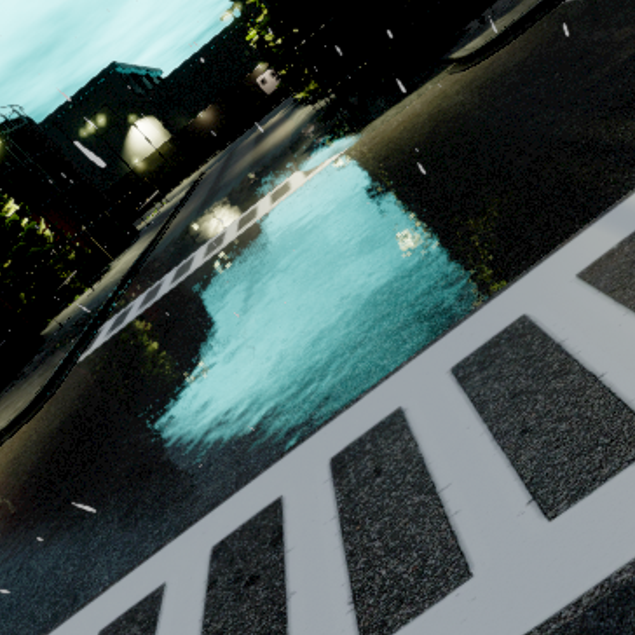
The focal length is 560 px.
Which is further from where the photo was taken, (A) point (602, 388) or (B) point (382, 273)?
(B) point (382, 273)

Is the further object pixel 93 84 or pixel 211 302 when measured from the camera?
pixel 93 84

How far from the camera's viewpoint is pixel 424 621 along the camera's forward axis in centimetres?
353

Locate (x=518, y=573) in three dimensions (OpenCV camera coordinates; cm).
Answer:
(116, 143, 333)

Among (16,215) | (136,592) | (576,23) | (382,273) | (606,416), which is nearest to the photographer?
(606,416)

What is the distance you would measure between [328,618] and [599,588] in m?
1.85

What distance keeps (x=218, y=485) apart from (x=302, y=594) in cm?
226

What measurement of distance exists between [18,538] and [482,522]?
8.41 meters

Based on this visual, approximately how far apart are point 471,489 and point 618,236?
105 inches

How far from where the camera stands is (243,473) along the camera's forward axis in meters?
6.26

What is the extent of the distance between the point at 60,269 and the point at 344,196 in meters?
29.8

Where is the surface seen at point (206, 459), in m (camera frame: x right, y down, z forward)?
(-1.33, 1.67, 7.10)

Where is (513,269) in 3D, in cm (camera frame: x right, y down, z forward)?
(201, -51, 561)

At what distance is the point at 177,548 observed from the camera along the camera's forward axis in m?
6.05

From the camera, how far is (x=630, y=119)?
624 cm

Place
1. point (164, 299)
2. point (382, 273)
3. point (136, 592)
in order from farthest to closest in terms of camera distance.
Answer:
point (164, 299)
point (382, 273)
point (136, 592)

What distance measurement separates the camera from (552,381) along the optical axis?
4.18 m

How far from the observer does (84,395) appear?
1424cm

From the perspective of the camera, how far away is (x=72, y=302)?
3631cm

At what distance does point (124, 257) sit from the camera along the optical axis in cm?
3768

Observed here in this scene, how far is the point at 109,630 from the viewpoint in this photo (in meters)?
5.79

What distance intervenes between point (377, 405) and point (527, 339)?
1.57m

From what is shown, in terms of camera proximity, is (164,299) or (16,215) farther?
(16,215)
